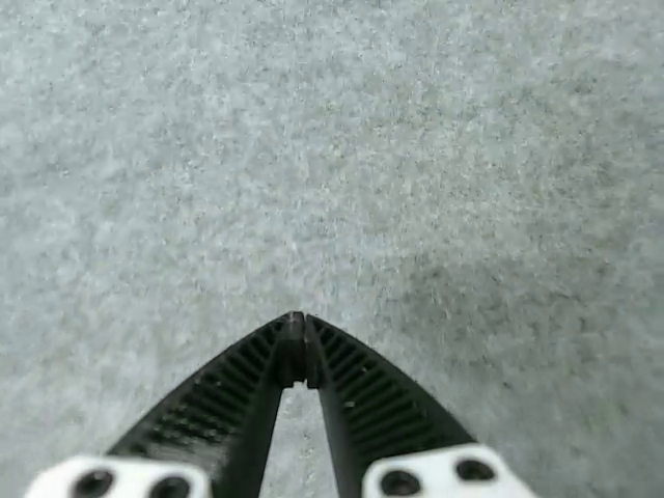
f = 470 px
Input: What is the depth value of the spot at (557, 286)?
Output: 18.2 cm
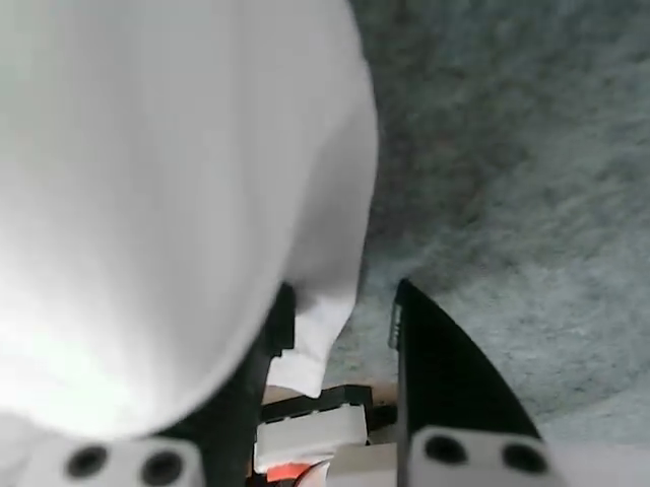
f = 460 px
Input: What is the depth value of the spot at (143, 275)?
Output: 9.5 cm
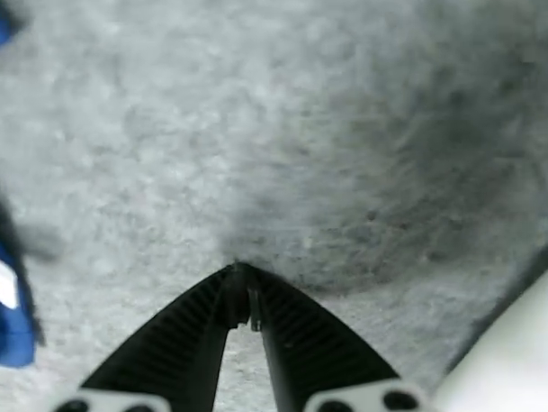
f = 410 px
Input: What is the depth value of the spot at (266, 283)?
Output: 12.1 cm
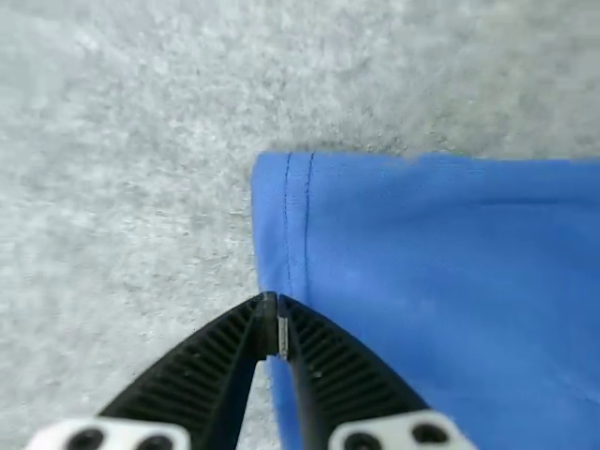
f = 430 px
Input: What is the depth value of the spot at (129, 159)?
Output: 13.7 cm
